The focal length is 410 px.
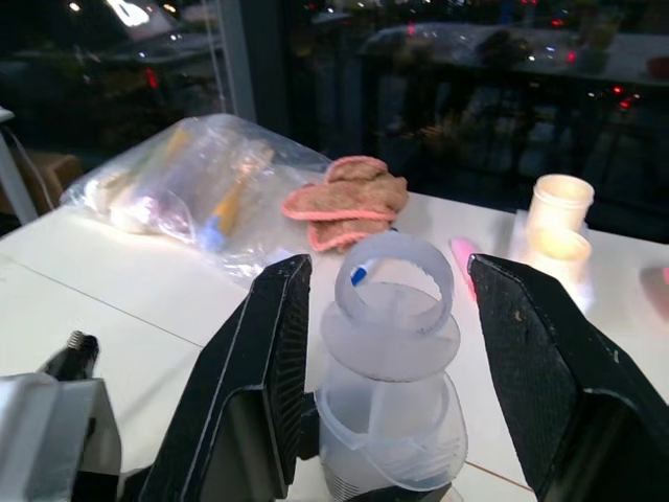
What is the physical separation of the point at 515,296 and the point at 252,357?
0.163 ft

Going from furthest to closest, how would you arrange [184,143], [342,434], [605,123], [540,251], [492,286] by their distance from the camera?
[605,123] → [184,143] → [540,251] → [342,434] → [492,286]

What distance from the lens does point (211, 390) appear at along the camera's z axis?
0.199ft

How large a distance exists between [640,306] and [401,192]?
302 millimetres

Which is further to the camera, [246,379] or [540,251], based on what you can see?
[540,251]

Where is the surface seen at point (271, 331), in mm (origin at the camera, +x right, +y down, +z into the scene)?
(-9, 14, 69)

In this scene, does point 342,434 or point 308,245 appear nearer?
point 342,434

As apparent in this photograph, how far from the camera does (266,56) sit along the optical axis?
1.003 m

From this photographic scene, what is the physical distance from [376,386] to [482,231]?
48.7 centimetres

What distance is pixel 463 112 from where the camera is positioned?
3.156 feet

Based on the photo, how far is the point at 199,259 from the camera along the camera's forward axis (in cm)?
52.0

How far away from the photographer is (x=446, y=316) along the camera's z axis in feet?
0.336

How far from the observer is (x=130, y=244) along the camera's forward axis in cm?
54.8

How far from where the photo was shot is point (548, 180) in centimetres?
43.6

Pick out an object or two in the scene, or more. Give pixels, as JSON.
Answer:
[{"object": "ring", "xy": [396, 284]}]

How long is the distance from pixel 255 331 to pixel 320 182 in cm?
54.1

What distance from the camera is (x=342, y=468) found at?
125mm

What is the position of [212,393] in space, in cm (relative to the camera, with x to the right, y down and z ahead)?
(-1.7, 2.1, 6.0)
